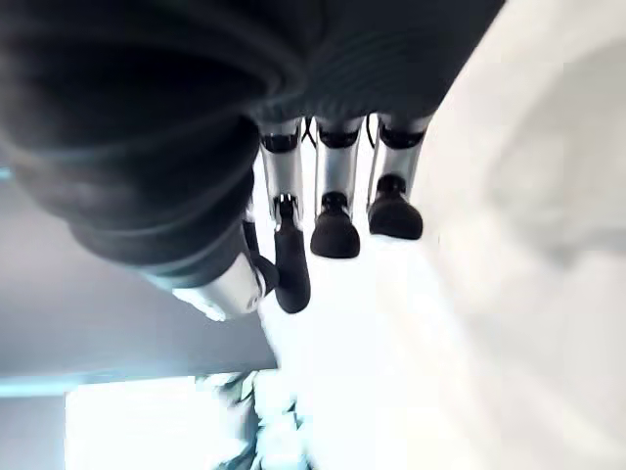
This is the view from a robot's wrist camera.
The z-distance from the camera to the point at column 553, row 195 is 16.0cm.
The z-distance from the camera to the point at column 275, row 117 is 8.9cm.
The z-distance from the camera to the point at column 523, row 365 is 18.6cm.
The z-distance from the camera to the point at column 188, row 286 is 8.8cm.
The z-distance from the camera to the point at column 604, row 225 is 14.1cm.
